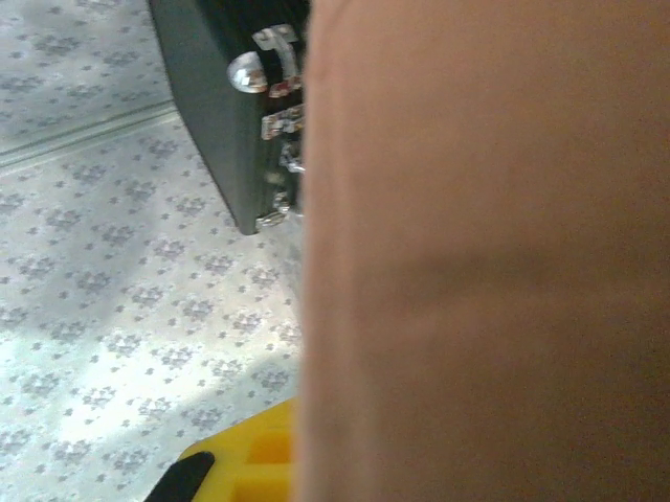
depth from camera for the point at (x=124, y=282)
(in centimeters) Roughly 68.7 cm
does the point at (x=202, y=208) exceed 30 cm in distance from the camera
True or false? True
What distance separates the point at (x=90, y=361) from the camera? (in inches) Roughly 25.9 in
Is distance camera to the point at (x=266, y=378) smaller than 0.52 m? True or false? False
